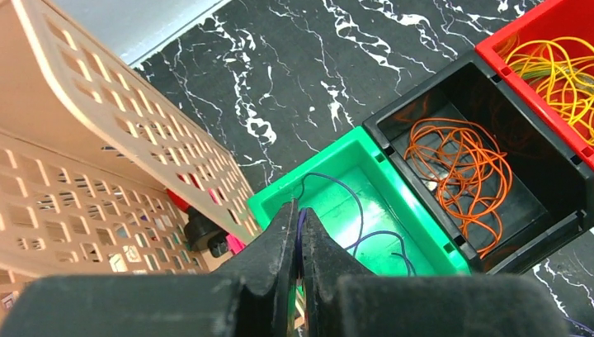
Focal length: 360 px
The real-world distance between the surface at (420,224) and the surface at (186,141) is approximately 19.2 cm.
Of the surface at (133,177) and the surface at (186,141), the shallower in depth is the surface at (186,141).
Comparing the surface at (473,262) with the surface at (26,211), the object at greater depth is the surface at (473,262).
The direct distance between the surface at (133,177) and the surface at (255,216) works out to 12.7 cm.
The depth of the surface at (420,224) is 28.4 cm.
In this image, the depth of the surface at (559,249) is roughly 32.6 cm.
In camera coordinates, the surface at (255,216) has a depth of 30.3 cm.
